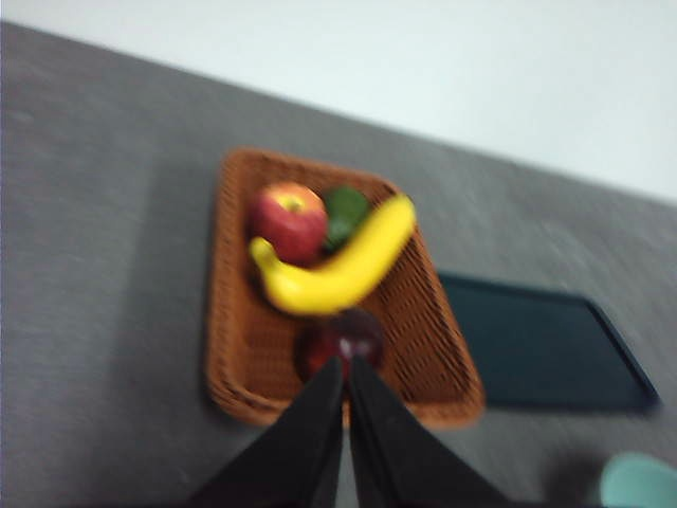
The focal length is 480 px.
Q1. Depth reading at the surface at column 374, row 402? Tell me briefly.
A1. 9 cm, roughly.

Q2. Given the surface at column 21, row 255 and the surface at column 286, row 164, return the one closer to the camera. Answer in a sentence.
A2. It's the surface at column 21, row 255.

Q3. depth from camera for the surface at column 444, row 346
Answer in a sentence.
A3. It's about 38 cm away.

